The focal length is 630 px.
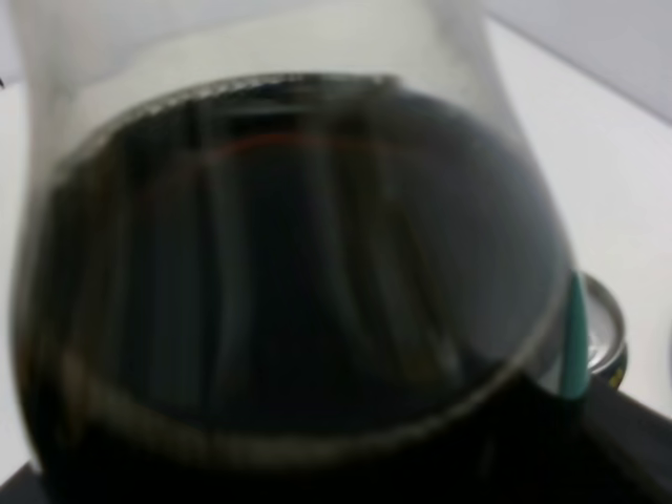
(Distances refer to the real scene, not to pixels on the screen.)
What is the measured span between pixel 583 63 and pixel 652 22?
0.228 feet

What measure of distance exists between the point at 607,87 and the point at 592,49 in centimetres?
3.0

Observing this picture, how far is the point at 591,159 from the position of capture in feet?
1.39

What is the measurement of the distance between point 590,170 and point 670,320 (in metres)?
0.12

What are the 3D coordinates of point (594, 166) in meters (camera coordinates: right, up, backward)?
(0.171, 0.058, -0.418)

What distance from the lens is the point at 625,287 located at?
350 millimetres

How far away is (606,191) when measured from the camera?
402mm

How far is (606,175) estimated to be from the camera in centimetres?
41.2

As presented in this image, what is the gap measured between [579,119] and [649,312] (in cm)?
16.6

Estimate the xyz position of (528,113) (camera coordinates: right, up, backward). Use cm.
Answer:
(13.8, 10.1, -45.3)

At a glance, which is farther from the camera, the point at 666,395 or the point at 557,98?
the point at 557,98

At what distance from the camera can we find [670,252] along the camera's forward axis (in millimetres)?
369

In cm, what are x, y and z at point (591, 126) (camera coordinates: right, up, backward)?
(17.9, 9.0, -44.4)

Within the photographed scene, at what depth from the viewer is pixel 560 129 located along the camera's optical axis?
441 millimetres

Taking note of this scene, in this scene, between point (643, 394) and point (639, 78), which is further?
point (639, 78)

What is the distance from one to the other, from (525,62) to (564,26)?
0.126 ft

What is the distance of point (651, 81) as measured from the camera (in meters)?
0.43

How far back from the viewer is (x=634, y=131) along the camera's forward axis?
44.2cm

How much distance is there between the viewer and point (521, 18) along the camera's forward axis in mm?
489

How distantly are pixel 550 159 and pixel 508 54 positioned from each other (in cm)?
12.6
